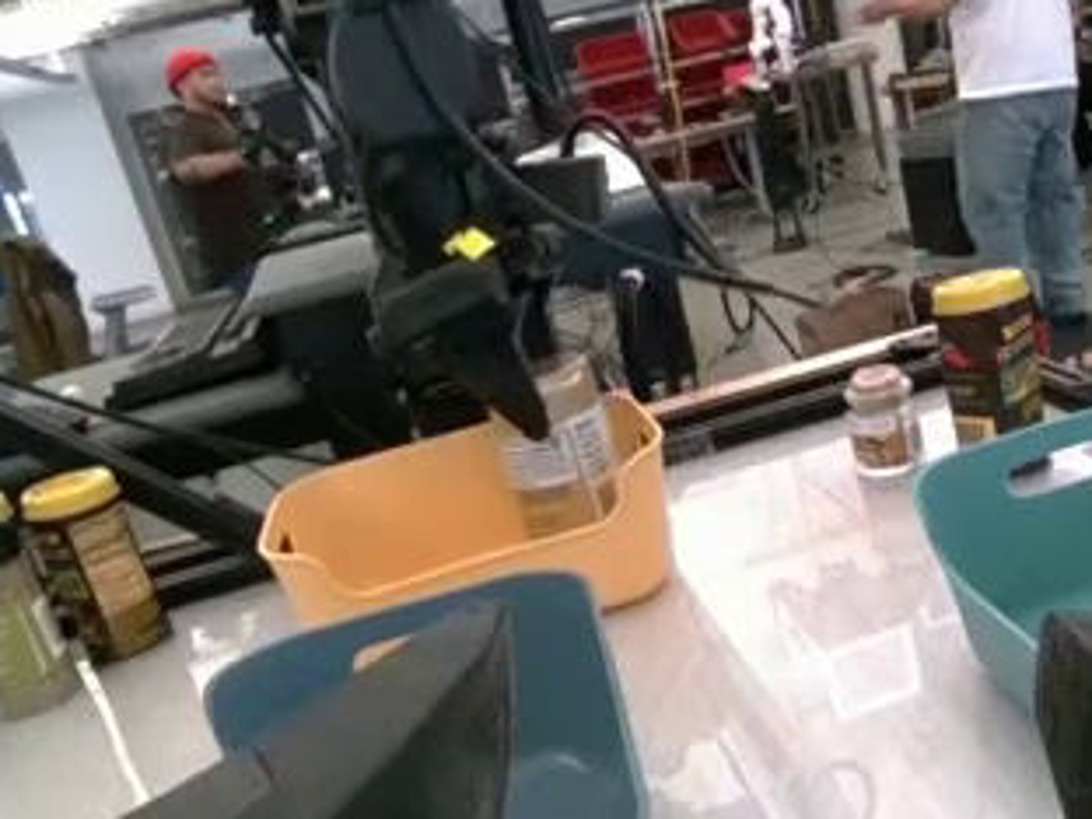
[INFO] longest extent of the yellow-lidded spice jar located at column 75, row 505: 11.1 centimetres.
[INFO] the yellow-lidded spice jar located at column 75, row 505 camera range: 64.9 centimetres.
